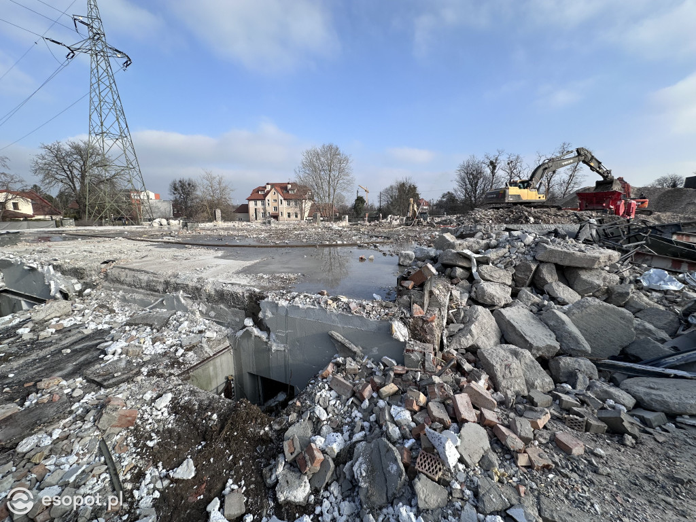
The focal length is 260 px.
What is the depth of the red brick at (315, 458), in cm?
197.9
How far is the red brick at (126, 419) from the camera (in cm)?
256.2
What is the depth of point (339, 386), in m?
2.605
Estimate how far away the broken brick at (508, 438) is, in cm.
188.9
